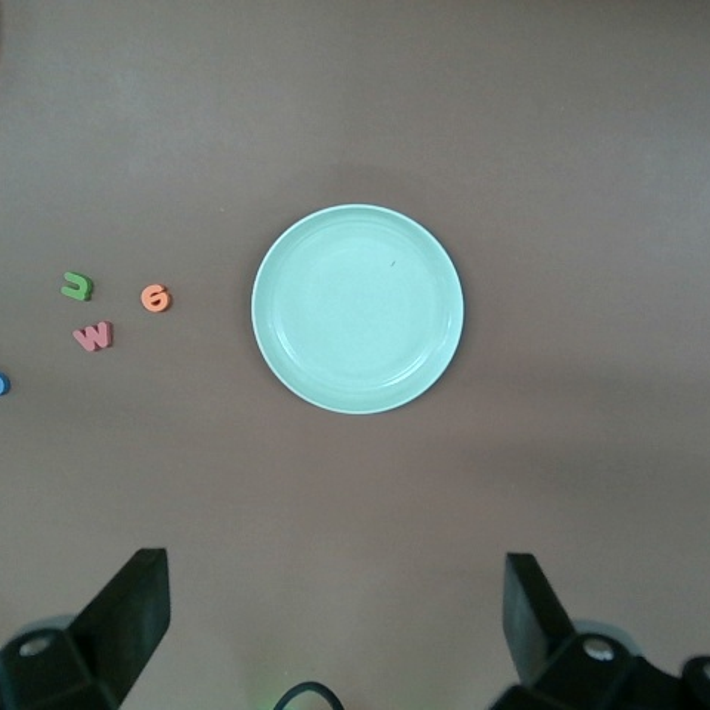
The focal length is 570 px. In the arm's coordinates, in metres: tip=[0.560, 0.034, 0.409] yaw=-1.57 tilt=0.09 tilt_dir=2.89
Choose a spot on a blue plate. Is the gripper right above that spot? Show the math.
Blue plate: at (357, 302)
Spot straight below the gripper: (373, 332)
Offset right in the image ≈ -0.016 m
Offset up in the image ≈ 0.030 m
Image right, in the arm's axes = (cos(yaw), sin(yaw)) = (cos(-1.57), sin(-1.57)) = (0.001, -1.000)
Image up, in the arm's axes = (-sin(yaw), cos(yaw)) = (1.000, 0.001)
Move = offset right × image right + offset up × image up = -0.016 × (0.001, -1.000) + 0.030 × (1.000, 0.001) = (0.030, 0.016) m
New position = tip + move = (0.560, 0.034) + (0.030, 0.016) = (0.590, 0.050) m
Distance to move = √(0.030² + 0.016²) = 0.034 m
Lined up (within 0.02 m)? 0.034 ≥ 0.02, so no
